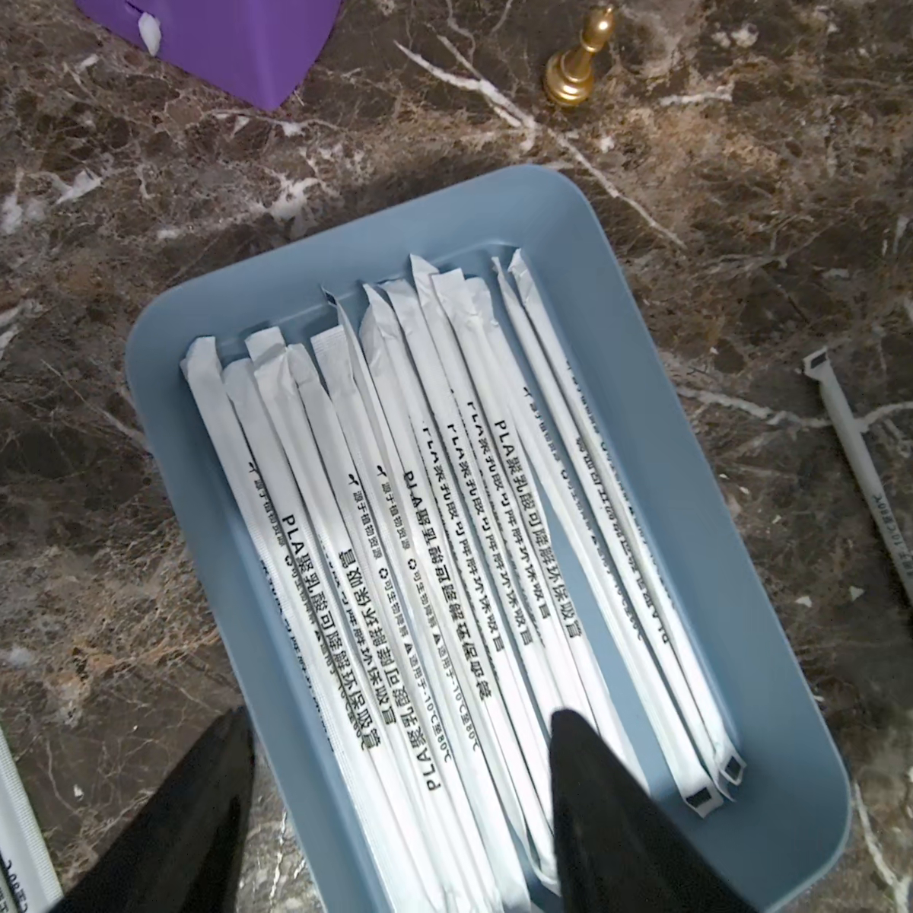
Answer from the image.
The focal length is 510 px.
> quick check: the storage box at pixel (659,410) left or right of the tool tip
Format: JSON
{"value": "right"}
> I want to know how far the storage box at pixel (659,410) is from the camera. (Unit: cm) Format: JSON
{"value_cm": 20.5}
